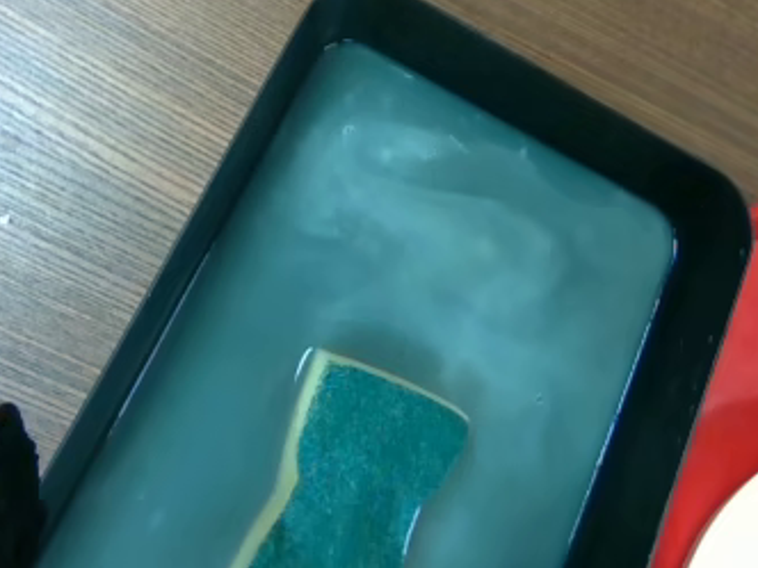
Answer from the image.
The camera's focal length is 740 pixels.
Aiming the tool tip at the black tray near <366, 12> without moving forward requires 1.4 centimetres to the left and 0.8 centimetres up.
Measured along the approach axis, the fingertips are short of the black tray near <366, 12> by 20.4 centimetres.
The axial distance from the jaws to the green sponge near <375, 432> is 11.1 centimetres.
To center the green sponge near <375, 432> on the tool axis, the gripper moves 0.9 centimetres to the left and 10.9 centimetres down.
